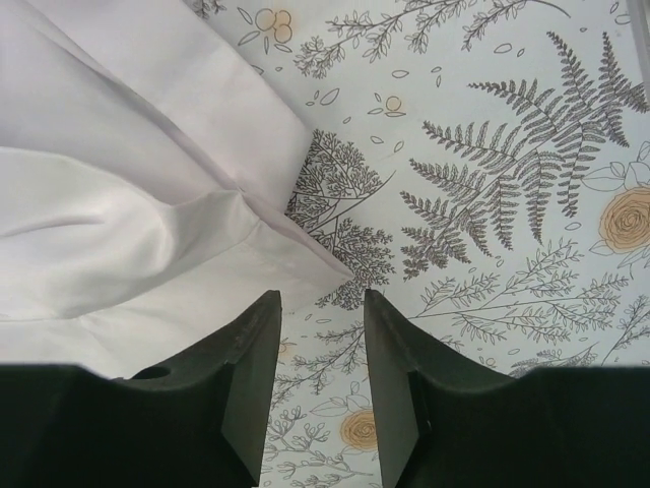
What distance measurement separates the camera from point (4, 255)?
0.195 m

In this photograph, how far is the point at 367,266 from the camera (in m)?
0.234

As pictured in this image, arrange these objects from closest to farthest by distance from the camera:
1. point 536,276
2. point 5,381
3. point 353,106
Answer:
1. point 5,381
2. point 353,106
3. point 536,276

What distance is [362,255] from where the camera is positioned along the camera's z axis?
9.09 inches

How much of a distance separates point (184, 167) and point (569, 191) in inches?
8.27

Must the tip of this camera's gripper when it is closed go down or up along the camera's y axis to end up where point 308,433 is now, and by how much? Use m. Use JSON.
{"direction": "down", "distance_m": 0.112}

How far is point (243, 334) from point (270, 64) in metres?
0.143

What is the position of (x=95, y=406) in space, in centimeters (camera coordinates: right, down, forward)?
(-2.2, 1.5, 3.7)

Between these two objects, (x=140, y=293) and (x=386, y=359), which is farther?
(x=140, y=293)

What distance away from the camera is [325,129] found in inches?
7.99

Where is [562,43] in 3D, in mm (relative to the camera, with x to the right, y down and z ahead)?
(117, -101, 194)

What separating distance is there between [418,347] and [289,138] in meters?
0.143

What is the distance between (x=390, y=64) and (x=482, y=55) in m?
0.046

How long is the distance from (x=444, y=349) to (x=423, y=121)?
14.5 cm

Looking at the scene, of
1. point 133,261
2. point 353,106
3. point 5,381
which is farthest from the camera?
point 353,106

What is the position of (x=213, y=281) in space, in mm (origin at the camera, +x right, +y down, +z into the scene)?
(-60, 17, 214)

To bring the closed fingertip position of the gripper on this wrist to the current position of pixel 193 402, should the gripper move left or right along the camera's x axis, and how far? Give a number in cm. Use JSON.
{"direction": "left", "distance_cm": 1.6}

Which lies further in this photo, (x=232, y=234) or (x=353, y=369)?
(x=353, y=369)

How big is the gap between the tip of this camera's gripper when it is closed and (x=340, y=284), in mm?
79

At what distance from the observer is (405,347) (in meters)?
0.090

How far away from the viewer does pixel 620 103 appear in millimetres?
206

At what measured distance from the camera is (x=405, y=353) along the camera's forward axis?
0.284ft

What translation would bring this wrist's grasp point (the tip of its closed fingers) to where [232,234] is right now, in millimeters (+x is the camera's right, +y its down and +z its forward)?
(-43, -26, 42)

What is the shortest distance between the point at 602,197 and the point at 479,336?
10.9 cm

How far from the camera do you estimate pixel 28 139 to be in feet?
0.640

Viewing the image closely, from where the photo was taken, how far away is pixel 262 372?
4.20 inches
